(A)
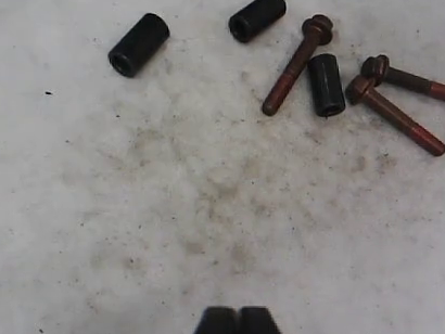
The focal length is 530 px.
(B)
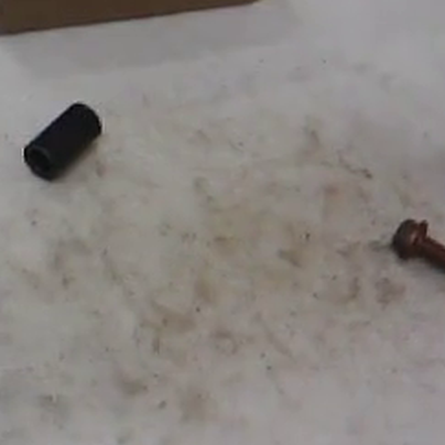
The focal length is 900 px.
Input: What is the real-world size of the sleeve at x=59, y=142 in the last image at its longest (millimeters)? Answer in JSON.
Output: {"answer_mm": 40}
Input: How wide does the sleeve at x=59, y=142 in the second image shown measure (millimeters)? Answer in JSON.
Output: {"answer_mm": 18}
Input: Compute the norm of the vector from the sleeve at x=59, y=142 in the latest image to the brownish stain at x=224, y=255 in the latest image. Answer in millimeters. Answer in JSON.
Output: {"answer_mm": 86}
